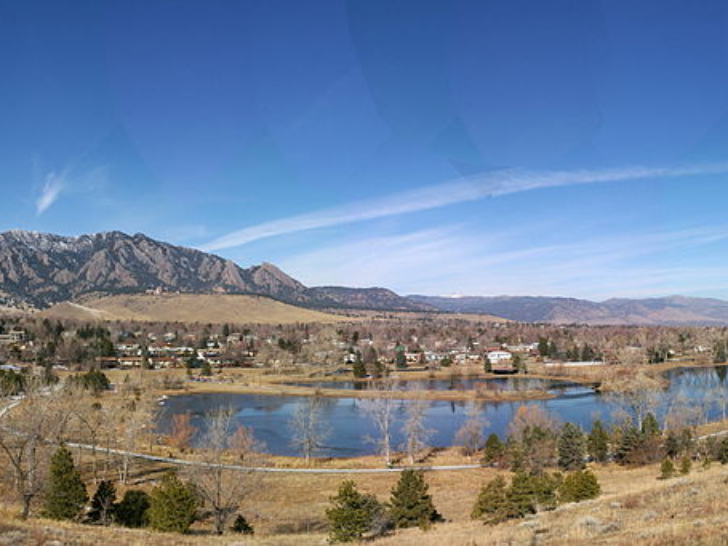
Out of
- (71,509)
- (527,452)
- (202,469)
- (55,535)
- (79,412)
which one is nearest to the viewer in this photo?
(55,535)

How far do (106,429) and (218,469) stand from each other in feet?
80.2

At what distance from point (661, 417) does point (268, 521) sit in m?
61.3

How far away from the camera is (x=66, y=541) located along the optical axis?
65.6ft

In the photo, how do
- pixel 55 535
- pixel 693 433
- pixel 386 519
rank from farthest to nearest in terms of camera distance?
pixel 693 433 → pixel 386 519 → pixel 55 535

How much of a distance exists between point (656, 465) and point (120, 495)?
4465 centimetres

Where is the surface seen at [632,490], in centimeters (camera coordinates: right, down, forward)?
(1320, 1119, 3796)

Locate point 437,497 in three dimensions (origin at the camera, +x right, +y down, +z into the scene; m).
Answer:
(4.80, 16.40, 51.20)

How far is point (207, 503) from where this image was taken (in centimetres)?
4097

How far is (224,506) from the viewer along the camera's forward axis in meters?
36.2

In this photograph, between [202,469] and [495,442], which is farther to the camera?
[495,442]

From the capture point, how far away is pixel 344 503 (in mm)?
31839

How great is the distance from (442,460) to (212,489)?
3744 cm

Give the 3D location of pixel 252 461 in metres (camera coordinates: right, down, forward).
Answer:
(-9.26, 15.06, 52.80)

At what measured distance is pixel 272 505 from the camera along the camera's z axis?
47.3m

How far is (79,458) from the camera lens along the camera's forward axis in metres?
54.7

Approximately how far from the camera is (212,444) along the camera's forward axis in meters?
60.0

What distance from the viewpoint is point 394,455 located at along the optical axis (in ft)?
235

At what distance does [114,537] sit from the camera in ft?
78.0

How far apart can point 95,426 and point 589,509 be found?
148 feet

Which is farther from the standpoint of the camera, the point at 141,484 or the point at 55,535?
the point at 141,484

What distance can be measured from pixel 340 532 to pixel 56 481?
1303 centimetres

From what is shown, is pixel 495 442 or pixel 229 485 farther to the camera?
pixel 495 442
